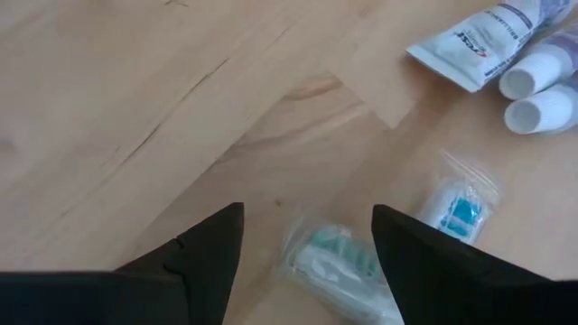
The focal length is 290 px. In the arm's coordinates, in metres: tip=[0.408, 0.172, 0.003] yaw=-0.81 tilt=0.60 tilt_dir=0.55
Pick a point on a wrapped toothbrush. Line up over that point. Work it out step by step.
Wrapped toothbrush: at (336, 257)
Spot straight below the gripper: (308, 215)
Error right in the image ~ 0.010 m
Error up in the image ~ -0.016 m
Image right, in the arm's axes = (cos(yaw), sin(yaw)) = (cos(-0.81), sin(-0.81)) = (0.689, -0.724)
Image up, in the arm's axes = (-sin(yaw), cos(yaw)) = (0.724, 0.689)
Move = error right * image right + error up * image up = 0.010 * (0.689, -0.724) + (-0.016) * (0.724, 0.689) = (-0.005, -0.018) m
Goal = tip + move = (0.408, 0.172) + (-0.005, -0.018) = (0.403, 0.154) m
Distance to move = sqrt((-0.005)**2 + (-0.018)**2) = 0.019 m
Lined up before moving (within 0.02 m)? 0.019 < 0.02, so yes
